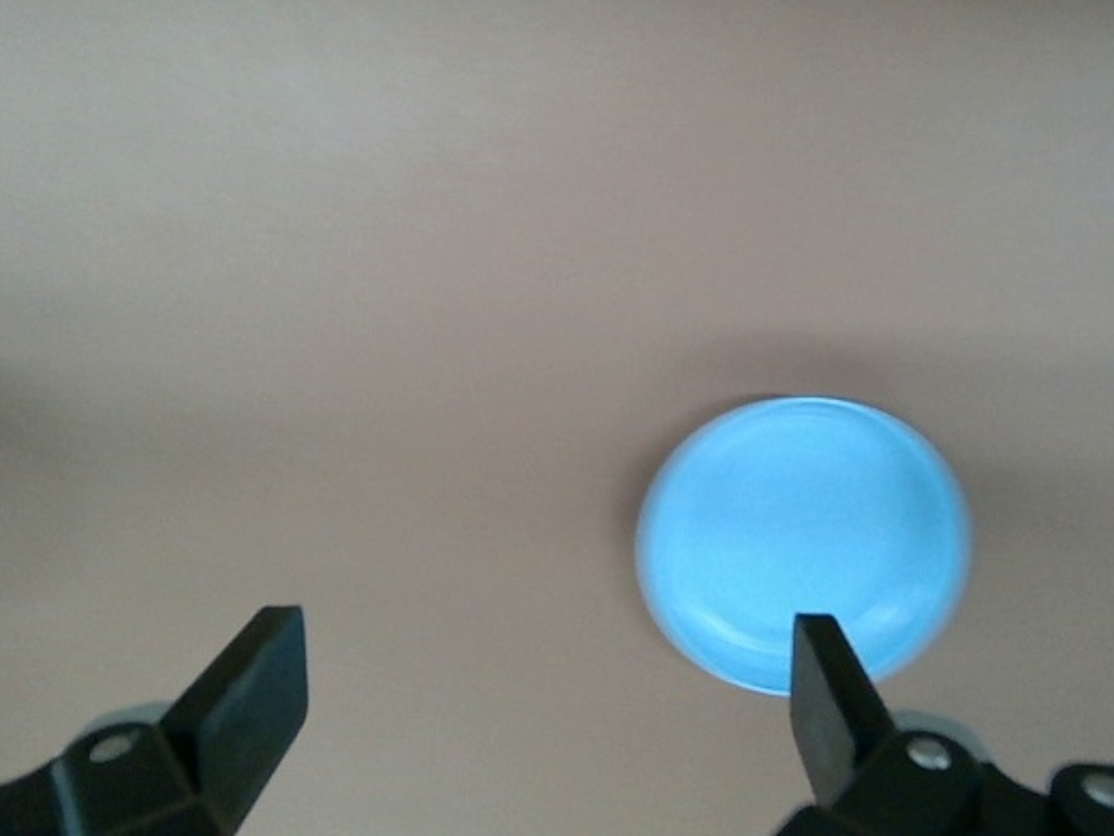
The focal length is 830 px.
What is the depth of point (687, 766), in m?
0.569
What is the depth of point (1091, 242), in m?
0.509
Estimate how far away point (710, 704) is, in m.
0.561
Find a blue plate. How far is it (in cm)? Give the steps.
Position in the image: (815, 505)
Opposite edges: (638, 571), (964, 514)
Apparent span = √((964 - 638)² + (571 - 514)²) = 331 px
True span ≈ 21.0 cm
Depth = focal length · true span / apparent span = 830 · 21.0 / 331 = 52.7 cm
